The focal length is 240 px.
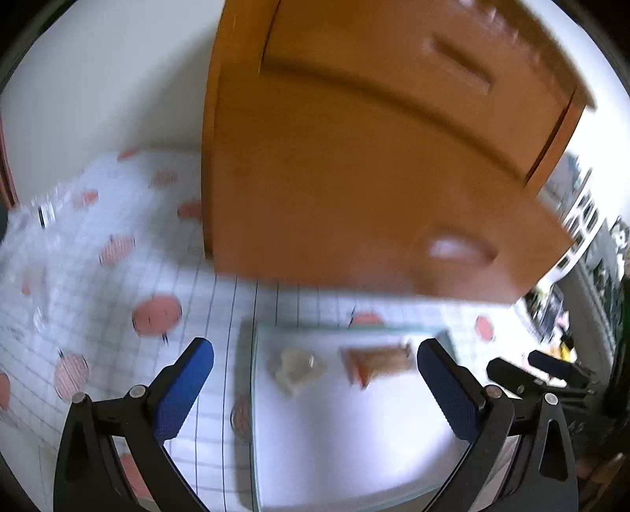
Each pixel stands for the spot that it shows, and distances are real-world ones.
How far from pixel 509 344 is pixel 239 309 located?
567mm

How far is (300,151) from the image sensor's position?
120 mm

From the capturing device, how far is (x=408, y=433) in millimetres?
243

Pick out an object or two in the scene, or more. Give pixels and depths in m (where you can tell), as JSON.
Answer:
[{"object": "white tray", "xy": [335, 433], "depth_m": 0.229}, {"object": "crumpled clear plastic bag", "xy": [36, 221]}]

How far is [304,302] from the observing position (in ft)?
1.102

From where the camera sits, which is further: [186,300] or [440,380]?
[186,300]

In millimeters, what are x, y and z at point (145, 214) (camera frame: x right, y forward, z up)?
(-291, 337, 96)

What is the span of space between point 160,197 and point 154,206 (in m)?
0.024

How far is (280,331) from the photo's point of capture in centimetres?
29.4

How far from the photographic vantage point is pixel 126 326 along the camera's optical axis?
233 millimetres

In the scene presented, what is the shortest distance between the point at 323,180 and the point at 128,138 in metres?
0.641

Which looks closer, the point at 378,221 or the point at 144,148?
the point at 378,221

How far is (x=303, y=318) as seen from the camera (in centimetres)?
31.9

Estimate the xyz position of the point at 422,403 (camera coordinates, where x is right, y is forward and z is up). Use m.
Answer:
(0.152, 0.275, -0.187)

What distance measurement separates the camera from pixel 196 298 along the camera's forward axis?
29.2cm

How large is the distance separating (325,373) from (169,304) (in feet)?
0.716

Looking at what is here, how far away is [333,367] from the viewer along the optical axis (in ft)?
0.927

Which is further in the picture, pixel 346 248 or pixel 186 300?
pixel 186 300
